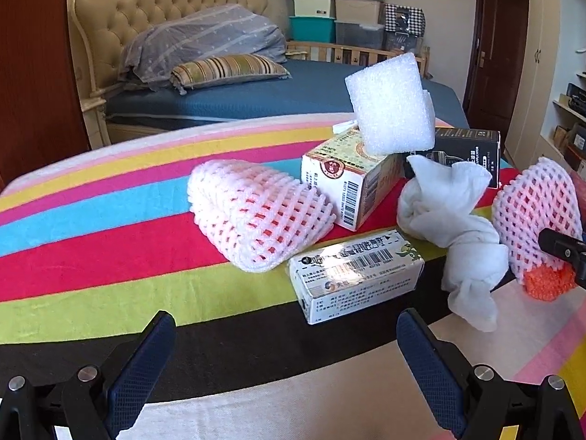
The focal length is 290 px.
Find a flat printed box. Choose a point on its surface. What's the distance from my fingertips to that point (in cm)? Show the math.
Where the fingertips would meet: pixel (287, 312), depth ~ 13.1 cm
Flat printed box: pixel (355, 274), depth ~ 15.1 cm
Ahead = object depth - fingertip depth = 15.1 - 13.1 = 2.0 cm
Right of the fingertips ~ 3.6 cm
Down from the fingertips ~ -1.5 cm
Distance = sqrt(ahead**2 + right**2 + down**2) = sqrt(2.0**2 + 3.6**2 + (-1.5)**2) = 4.4 cm
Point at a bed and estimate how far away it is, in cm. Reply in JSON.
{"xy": [285, 93], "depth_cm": 105.5}
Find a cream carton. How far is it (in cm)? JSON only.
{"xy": [350, 190], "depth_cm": 19.3}
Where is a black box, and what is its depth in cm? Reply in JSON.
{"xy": [466, 148], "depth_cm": 17.8}
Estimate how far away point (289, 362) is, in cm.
14.0
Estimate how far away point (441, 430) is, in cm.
10.5
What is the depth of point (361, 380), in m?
0.131
